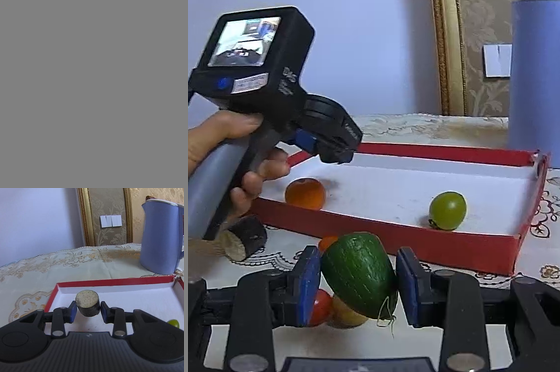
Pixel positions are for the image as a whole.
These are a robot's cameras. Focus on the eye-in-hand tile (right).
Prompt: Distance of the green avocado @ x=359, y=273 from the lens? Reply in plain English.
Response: In this image, the depth of the green avocado @ x=359, y=273 is roughly 12.6 cm.

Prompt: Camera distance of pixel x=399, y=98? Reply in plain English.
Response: Relative to the camera, pixel x=399, y=98 sits at a depth of 112.1 cm.

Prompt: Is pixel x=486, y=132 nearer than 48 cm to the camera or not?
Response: Nope.

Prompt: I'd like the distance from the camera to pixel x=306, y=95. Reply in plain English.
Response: The distance from the camera to pixel x=306, y=95 is 28.2 cm.

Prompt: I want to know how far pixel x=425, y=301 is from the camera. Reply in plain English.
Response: The range from the camera to pixel x=425, y=301 is 9.6 cm.

